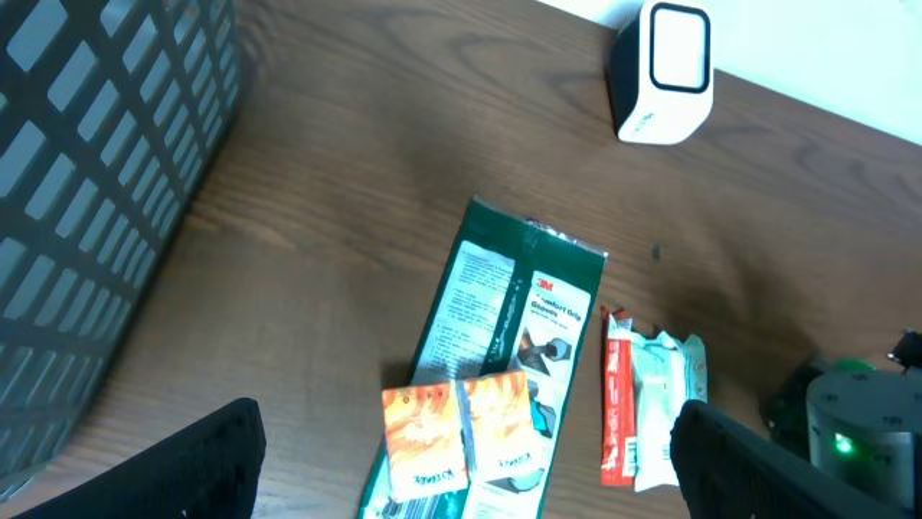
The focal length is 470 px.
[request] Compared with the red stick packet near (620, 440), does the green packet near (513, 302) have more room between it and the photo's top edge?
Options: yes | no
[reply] no
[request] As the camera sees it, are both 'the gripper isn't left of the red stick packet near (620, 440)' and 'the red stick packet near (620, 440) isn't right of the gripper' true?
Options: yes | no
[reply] no
